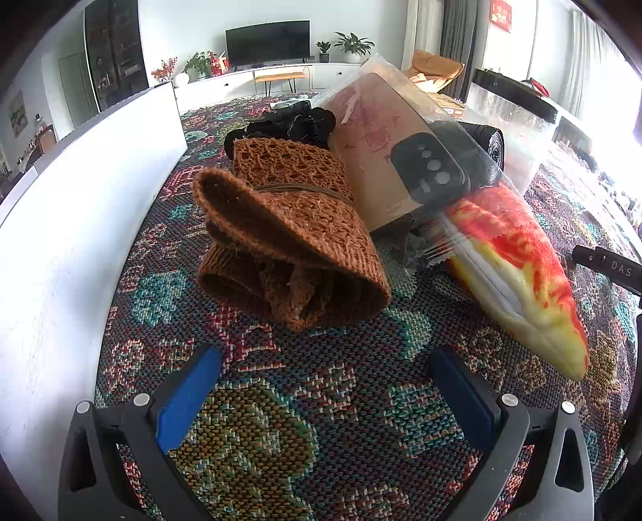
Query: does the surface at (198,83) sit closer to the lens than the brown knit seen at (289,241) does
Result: Nope.
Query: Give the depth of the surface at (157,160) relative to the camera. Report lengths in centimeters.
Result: ~18.4 cm.
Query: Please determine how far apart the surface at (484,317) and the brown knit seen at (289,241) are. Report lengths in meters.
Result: ~0.119 m.
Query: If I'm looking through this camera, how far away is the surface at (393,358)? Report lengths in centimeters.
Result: ~11.0 cm.
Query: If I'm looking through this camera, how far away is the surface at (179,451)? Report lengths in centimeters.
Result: ~7.8 cm.
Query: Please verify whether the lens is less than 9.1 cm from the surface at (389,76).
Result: Nope.
